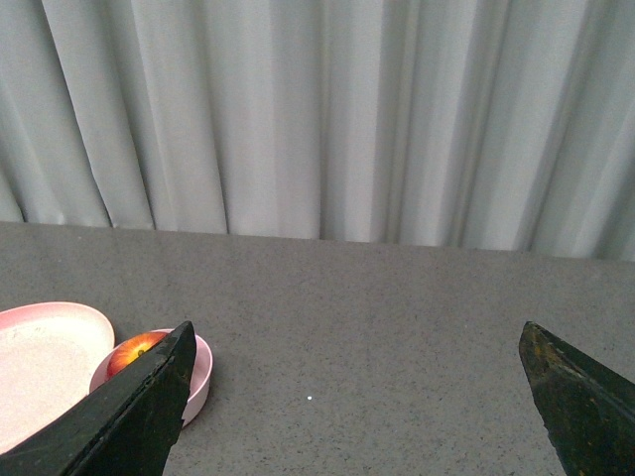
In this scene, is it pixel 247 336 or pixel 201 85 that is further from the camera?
pixel 201 85

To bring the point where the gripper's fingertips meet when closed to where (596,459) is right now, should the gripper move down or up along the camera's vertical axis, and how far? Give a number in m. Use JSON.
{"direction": "down", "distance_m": 0.019}

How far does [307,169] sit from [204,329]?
31.0 centimetres

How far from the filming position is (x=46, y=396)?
1.424ft

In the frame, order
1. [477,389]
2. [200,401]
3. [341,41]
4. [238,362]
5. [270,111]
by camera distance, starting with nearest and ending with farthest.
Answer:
1. [200,401]
2. [477,389]
3. [238,362]
4. [341,41]
5. [270,111]

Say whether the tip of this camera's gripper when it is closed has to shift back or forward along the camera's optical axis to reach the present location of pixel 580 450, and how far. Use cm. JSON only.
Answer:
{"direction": "back", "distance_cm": 2.1}

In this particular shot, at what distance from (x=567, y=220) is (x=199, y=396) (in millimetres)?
659

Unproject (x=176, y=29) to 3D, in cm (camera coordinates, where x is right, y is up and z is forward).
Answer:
(-20.3, 30.6, 56.0)

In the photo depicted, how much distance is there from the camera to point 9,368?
469mm

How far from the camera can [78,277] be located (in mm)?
630

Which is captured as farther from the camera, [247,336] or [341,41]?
[341,41]

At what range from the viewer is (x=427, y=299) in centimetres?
57.7

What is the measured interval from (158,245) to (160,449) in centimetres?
68.2

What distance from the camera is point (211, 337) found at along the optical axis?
51.0 cm

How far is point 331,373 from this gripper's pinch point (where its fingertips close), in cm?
38.0

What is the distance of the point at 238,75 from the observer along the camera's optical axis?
1.985 feet

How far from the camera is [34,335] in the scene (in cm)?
51.2

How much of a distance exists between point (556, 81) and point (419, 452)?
0.533 metres

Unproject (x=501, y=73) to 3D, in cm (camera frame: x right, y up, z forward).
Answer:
(28.3, 26.1, 60.4)

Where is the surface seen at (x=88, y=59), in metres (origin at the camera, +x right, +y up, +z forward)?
(-0.345, 0.276, 0.590)

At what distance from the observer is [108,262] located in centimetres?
66.6

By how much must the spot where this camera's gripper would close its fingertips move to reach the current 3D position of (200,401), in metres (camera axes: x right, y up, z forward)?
(-0.127, -0.139, 0.301)

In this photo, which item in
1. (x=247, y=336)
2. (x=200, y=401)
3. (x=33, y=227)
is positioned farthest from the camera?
(x=33, y=227)

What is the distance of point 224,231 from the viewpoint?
2.480 ft

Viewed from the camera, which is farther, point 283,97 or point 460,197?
point 460,197

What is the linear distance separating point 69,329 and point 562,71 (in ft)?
2.509
